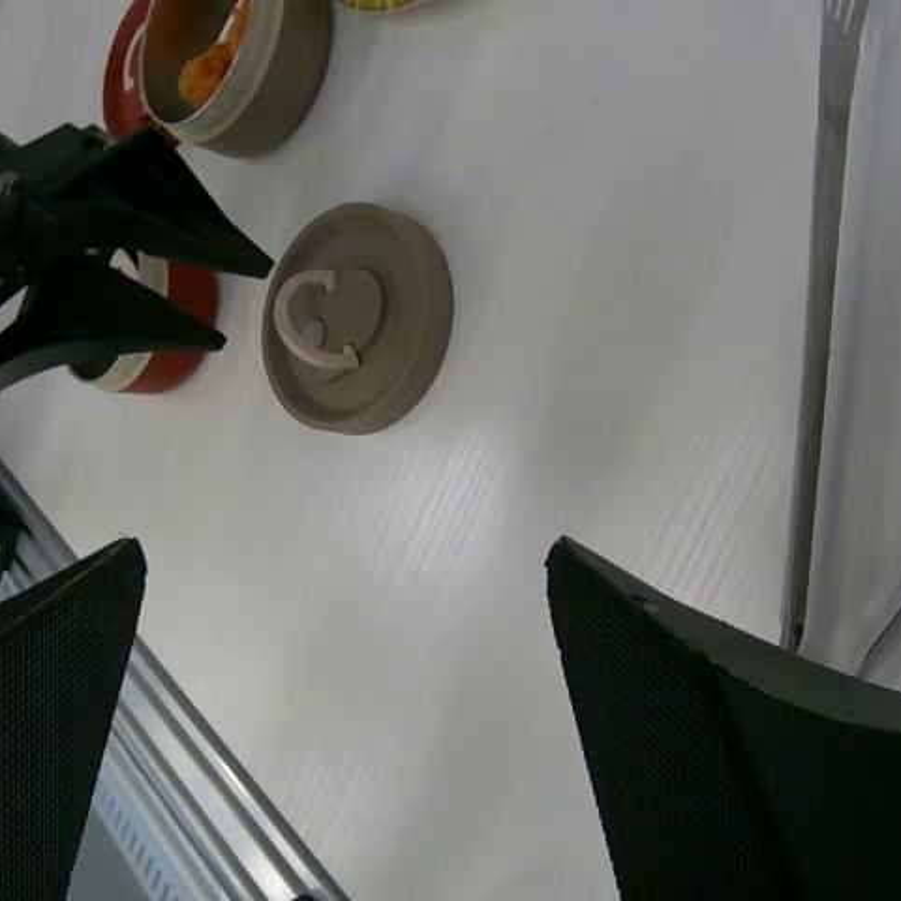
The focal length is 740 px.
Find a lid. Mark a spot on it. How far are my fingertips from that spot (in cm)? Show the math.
Where the fingertips would meet: at (340, 556), depth ≈ 14.9 cm
Lid: at (361, 299), depth ≈ 36.0 cm
Ahead = object depth - fingertip depth = 36.0 - 14.9 = 21.1 cm
Right of the fingertips ≈ 0.5 cm
Down from the fingertips ≈ -9.7 cm
Total distance = √(ahead² + right² + down²) = √(21.1² + 0.5² + (-9.7)²) = 23.2 cm
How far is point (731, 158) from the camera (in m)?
0.262
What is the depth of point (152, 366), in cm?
45.2
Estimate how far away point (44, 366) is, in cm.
31.3
